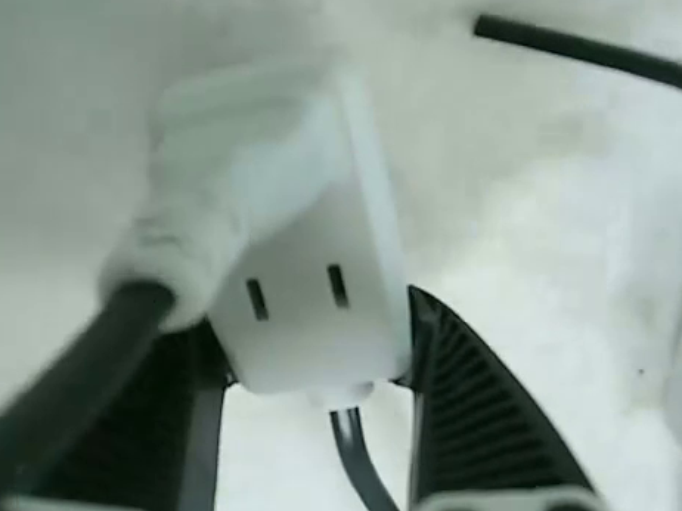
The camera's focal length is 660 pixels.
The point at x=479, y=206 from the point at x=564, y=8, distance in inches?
roughly 1.4 in

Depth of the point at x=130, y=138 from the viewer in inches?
roughly 4.4 in

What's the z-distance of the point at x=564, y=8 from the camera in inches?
roughly 4.1 in

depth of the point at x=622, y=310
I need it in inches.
roughly 5.2 in

